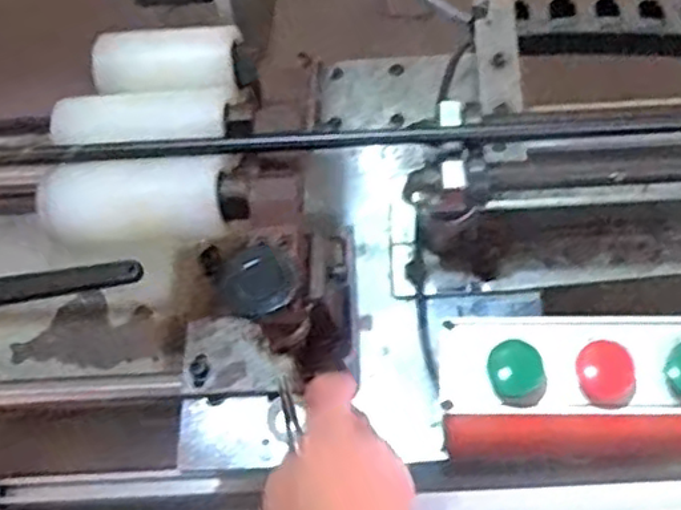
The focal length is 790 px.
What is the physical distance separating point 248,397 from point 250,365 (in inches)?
1.01

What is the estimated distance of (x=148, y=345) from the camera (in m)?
0.779

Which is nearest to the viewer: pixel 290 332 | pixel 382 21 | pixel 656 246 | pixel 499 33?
pixel 290 332

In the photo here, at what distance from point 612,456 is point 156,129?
40.7 centimetres

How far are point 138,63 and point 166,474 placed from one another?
1.197ft

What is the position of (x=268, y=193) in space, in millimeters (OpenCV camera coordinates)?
(-49, -43, 566)

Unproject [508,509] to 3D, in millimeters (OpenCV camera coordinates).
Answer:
(127, 191, 573)

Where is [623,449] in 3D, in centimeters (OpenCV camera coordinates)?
(20.8, 14.3, 55.3)

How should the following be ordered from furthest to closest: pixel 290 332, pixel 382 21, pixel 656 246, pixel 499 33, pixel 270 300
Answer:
1. pixel 382 21
2. pixel 499 33
3. pixel 656 246
4. pixel 290 332
5. pixel 270 300

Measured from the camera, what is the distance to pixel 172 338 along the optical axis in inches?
30.59

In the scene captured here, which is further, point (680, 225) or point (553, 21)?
point (553, 21)

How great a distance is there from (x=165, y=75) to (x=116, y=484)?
377 mm

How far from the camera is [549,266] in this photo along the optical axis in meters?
0.646

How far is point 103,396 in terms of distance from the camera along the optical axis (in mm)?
719

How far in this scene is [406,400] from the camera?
2.058 feet

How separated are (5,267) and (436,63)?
475 millimetres

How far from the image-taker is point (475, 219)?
646 millimetres

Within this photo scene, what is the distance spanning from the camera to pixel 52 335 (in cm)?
79.8

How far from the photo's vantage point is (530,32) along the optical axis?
2.553ft

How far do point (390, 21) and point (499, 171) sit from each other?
36.0 centimetres

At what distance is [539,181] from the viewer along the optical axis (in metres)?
0.550

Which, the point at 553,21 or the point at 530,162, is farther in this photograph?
the point at 553,21
